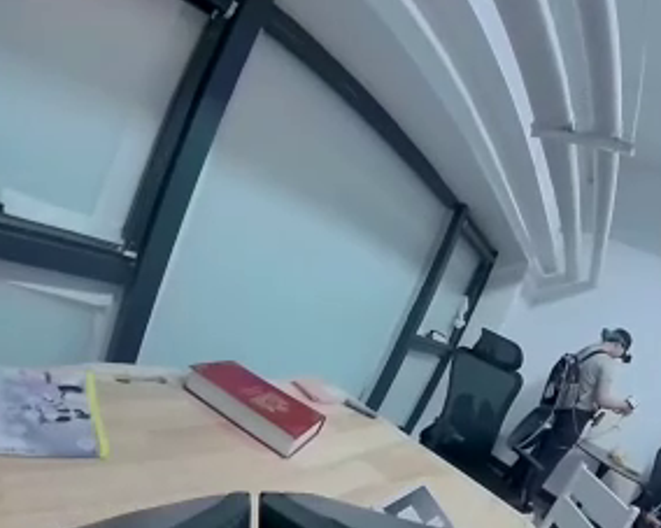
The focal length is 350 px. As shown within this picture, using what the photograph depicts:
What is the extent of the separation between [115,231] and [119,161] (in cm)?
19.7

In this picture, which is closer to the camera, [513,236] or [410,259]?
[410,259]

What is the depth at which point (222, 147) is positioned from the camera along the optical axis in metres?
1.070

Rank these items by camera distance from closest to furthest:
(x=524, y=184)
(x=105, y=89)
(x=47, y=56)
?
(x=47, y=56) → (x=105, y=89) → (x=524, y=184)

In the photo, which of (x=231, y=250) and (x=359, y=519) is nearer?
(x=359, y=519)

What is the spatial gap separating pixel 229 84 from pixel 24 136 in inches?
22.00

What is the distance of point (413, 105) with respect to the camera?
1403mm

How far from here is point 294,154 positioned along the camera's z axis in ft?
4.237

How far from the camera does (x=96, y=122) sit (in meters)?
0.773

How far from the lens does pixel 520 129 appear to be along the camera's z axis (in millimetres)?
1603

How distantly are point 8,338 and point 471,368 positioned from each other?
2244 millimetres

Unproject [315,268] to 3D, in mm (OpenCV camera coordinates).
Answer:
(-64, 19, 1534)

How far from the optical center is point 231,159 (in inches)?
43.56

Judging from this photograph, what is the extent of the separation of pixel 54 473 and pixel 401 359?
2.162 m

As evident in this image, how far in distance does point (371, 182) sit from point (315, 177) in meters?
0.359

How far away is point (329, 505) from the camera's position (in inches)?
3.46

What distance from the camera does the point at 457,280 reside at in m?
2.726

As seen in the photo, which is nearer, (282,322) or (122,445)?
(122,445)

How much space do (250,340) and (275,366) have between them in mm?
232

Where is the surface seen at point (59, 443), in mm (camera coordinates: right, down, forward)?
(-336, 221, 319)

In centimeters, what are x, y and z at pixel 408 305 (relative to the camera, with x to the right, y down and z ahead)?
(49.9, 25.9, 225.8)

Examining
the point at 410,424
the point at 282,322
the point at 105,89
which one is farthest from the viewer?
the point at 410,424

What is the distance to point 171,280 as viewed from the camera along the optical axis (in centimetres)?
104.4
